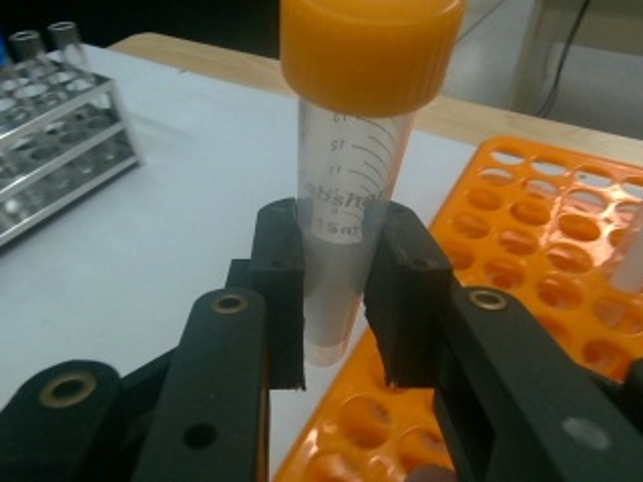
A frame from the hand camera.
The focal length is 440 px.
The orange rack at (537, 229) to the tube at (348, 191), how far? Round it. 0.17 meters
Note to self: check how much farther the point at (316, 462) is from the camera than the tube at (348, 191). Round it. 0.07 meters
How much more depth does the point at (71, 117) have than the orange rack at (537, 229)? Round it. 0.09 meters
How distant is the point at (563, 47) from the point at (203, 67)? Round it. 1.21 meters
